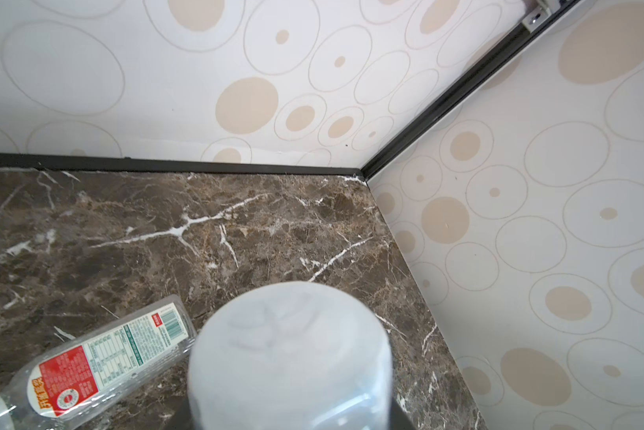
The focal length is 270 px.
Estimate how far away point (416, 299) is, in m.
0.59
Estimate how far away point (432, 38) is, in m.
0.44
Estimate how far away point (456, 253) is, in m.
0.61
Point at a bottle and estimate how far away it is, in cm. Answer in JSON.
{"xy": [81, 376], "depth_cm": 21.8}
